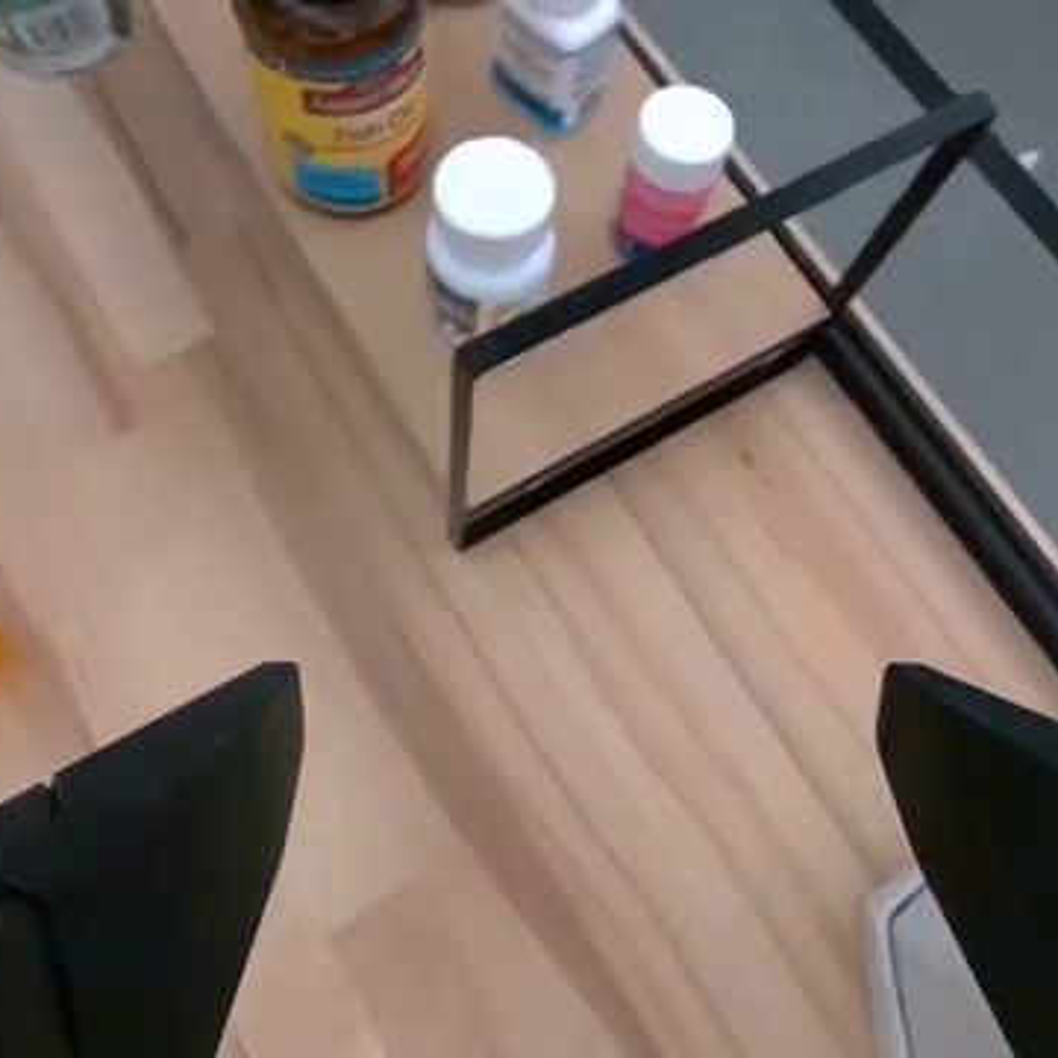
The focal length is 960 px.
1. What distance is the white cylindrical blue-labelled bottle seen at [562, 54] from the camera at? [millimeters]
415 millimeters
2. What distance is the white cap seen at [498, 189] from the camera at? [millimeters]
340 millimeters
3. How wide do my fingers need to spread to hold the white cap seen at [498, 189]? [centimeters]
4.2 centimeters
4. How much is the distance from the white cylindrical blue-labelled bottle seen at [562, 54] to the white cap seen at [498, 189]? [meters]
0.118 meters
